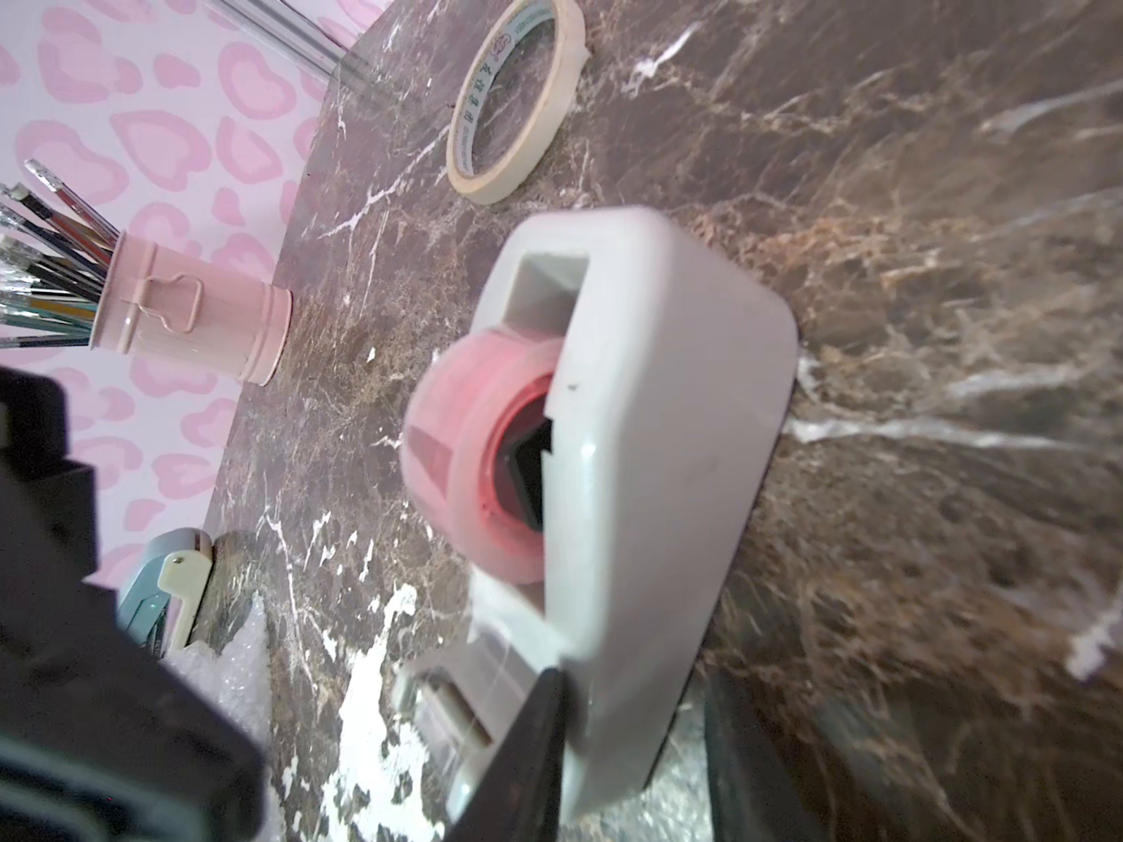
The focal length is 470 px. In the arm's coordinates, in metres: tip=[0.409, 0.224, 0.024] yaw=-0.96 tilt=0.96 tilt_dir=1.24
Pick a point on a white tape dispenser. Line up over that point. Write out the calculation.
White tape dispenser: at (657, 438)
Where the gripper would land: (636, 695)
Error right in the picture ≈ 0.020 m
Error up in the picture ≈ 0.042 m
Picture right, in the arm's axes = (cos(yaw), sin(yaw)) = (cos(-0.96), sin(-0.96)) = (0.574, -0.819)
Picture up, in the arm's axes = (-sin(yaw), cos(yaw)) = (0.819, 0.574)
Move = error right × picture right + error up × picture up = 0.020 × (0.574, -0.819) + 0.042 × (0.819, 0.574) = (0.046, 0.008) m
Target = tip + move = (0.409, 0.224) + (0.046, 0.008) = (0.455, 0.232) m
Length of the move = √(0.046² + 0.008²) = 0.047 m
Lined up already (within 0.02 m)? 0.047 ≥ 0.02, so no
